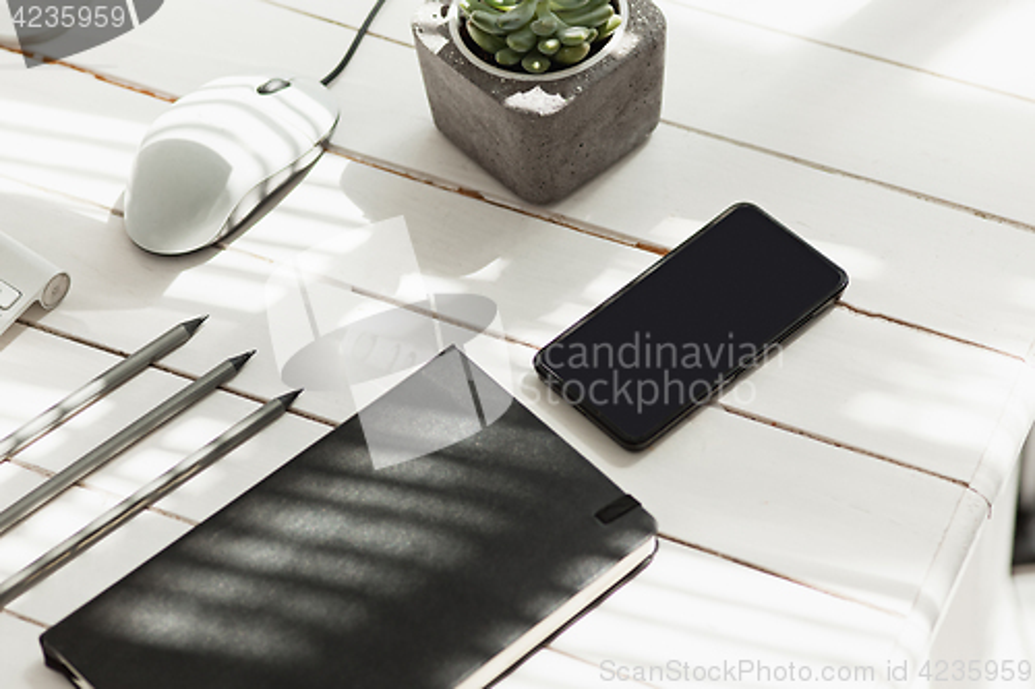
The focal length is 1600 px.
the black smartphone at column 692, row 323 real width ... 6.4 cm
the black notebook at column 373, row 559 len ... 25.3 cm
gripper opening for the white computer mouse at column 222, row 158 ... 6.5 cm
